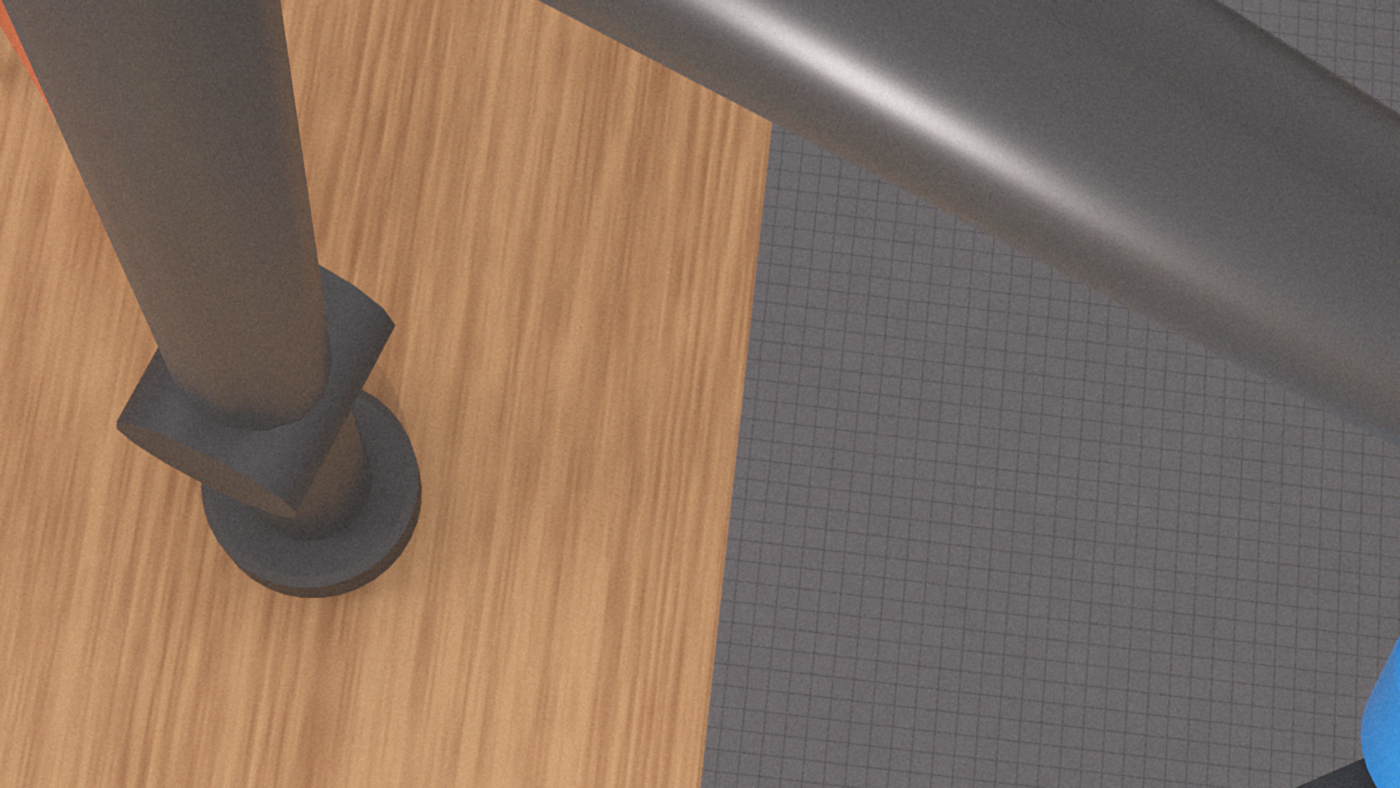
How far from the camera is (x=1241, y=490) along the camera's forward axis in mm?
1741

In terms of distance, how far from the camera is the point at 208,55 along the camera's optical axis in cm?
42.4

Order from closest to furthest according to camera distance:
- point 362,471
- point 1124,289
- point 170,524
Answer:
point 1124,289
point 362,471
point 170,524

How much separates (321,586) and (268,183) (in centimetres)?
43.1

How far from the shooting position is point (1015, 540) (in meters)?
1.718

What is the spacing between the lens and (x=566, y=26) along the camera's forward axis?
1.032 m

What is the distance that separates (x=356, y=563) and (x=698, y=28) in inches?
24.63

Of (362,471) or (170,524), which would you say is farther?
(170,524)

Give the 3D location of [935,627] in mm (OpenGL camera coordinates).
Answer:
(186, -184, -1695)

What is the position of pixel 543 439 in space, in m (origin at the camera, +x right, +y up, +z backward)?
(-0.071, -0.021, -0.978)

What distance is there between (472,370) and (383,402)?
0.141ft

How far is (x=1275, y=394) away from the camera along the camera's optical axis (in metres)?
1.764

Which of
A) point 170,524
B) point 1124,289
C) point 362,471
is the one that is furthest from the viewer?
point 170,524

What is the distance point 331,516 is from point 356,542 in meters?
0.033

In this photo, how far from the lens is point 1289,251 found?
36.7 cm

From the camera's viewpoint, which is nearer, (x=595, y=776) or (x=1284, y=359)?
(x=1284, y=359)

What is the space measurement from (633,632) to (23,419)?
0.290 m

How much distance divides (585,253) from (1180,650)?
2.844 feet

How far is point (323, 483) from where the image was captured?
84.1cm

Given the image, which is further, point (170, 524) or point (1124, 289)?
point (170, 524)

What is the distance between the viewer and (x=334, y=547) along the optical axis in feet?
3.029

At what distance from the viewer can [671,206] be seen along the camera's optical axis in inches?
39.81

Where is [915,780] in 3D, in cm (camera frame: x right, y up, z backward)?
(16.7, -29.9, -166.3)
